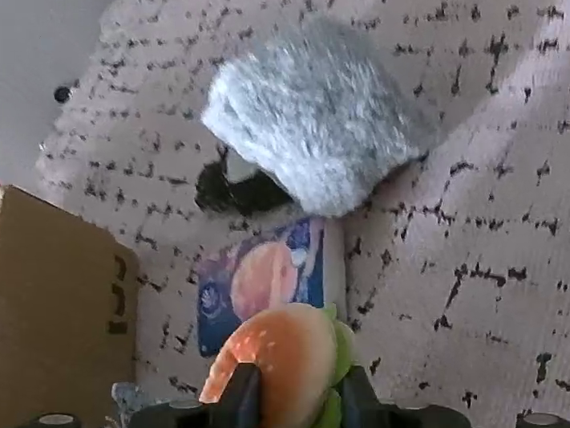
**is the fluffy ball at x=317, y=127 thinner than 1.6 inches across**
nope

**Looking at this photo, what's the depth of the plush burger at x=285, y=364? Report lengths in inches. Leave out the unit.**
5.1

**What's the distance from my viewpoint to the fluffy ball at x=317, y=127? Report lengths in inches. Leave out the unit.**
7.8

